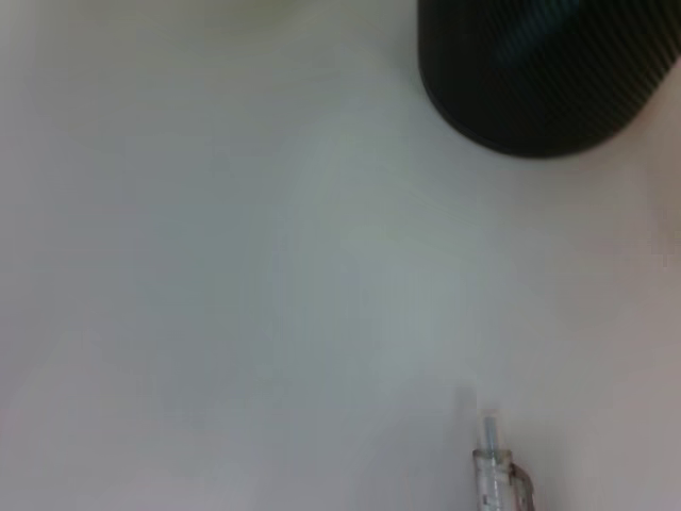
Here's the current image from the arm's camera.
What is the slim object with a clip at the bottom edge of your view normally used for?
It looks like a pen, which is normally used for writing.
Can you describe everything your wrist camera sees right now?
I see a mostly bare, pale surface. A dark, ridged, rounded object that could be a cup or holder is at the top right, and the end of what looks like a clear pen with a clip pokes in at the bottom. The picture is a bit blurry.
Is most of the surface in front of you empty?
Yes, most of it is.
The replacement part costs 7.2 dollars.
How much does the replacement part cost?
7.2 dollars
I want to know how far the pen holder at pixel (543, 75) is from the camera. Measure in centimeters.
17.2 cm.
